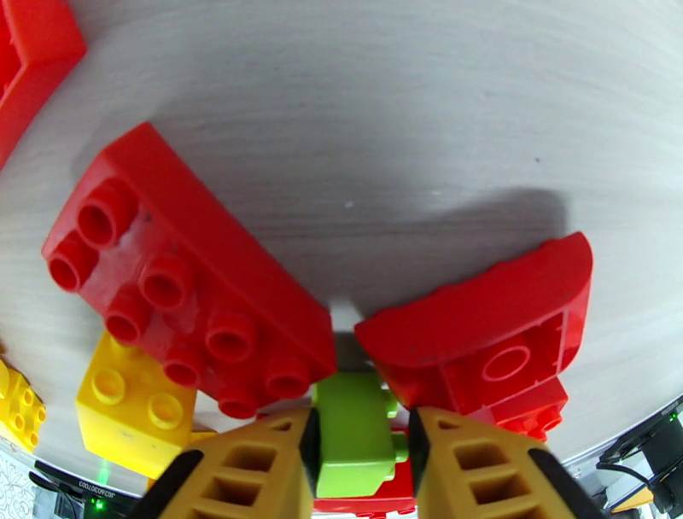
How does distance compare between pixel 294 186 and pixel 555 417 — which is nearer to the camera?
pixel 294 186

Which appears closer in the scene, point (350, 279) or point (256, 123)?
point (256, 123)

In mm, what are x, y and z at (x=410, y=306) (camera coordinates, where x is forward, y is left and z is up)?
(84, -13, -13)

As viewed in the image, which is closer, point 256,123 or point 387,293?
point 256,123

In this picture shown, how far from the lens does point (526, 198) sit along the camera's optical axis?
0.253 feet

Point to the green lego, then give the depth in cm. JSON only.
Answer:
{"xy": [352, 418], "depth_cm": 8.5}

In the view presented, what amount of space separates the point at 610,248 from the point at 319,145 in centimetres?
9.3

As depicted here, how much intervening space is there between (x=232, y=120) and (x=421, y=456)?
0.272 feet

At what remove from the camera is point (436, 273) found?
0.282 feet

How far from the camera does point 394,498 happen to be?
100mm

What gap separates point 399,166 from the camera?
0.229 ft

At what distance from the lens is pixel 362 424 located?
0.08 meters

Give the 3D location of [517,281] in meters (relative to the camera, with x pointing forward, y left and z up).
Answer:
(0.075, -0.037, -0.007)

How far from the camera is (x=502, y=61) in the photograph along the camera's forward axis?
59 millimetres

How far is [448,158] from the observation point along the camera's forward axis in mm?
70

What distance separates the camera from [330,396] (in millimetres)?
90

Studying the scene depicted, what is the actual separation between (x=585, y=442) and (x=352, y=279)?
0.861 ft

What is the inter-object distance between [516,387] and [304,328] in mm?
56
